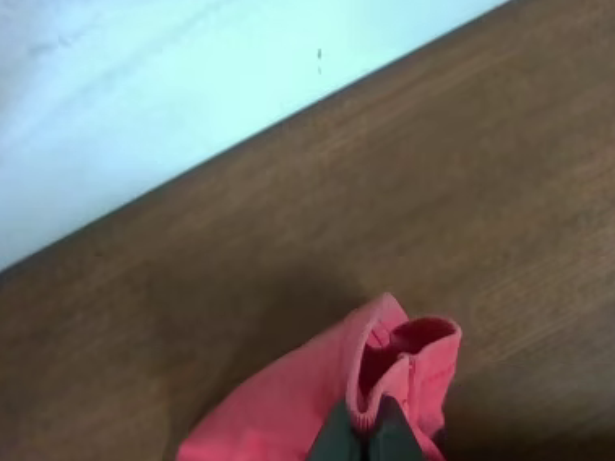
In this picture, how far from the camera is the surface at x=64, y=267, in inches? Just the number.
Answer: 11.0
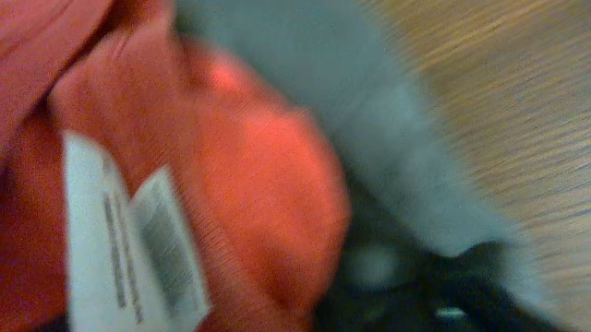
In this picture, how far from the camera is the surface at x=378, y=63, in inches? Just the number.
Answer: 5.3
